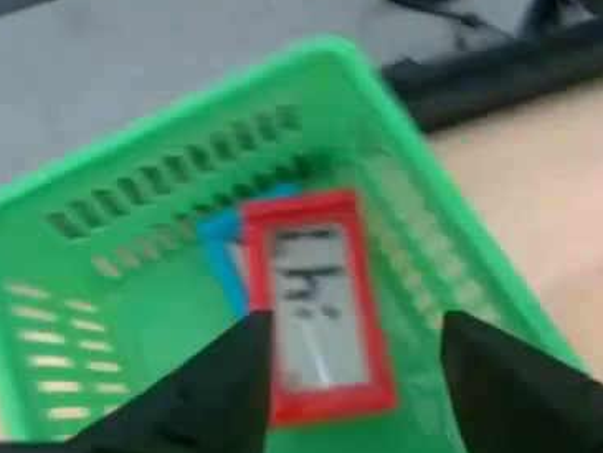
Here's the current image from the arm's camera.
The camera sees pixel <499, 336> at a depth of 0.090m.
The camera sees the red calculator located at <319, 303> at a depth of 0.146m.
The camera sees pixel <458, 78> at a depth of 0.186m.
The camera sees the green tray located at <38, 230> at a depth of 0.147m.
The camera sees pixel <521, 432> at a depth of 0.074m.
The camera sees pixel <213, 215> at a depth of 0.175m.
